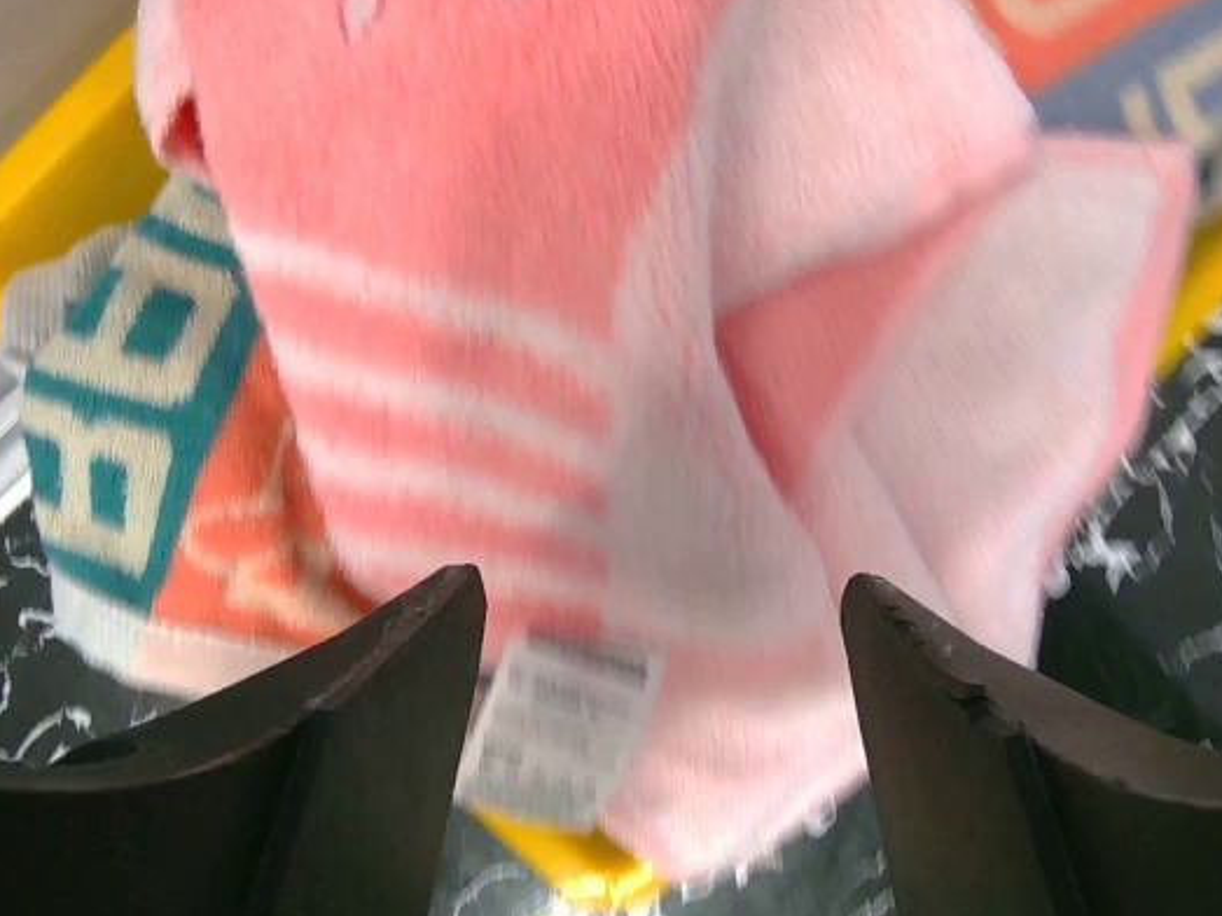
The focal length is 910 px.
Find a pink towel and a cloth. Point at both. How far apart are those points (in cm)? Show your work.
Pink towel: pixel (688, 290), depth: about 14.9 cm
Cloth: pixel (1134, 22), depth: about 19.9 cm
Gap across the image: about 12.2 cm
Depth gap = 19.9 - 14.9 = 5.0 cm
Total distance = sqrt(gap across the image^2 + depth gap^2) = sqrt(12.2^2 + 5.0^2) = 13.2 cm
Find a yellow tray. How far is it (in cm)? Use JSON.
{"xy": [80, 171], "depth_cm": 22.5}
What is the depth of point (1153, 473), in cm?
29.0
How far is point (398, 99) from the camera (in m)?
0.148
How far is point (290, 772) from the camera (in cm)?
7.8
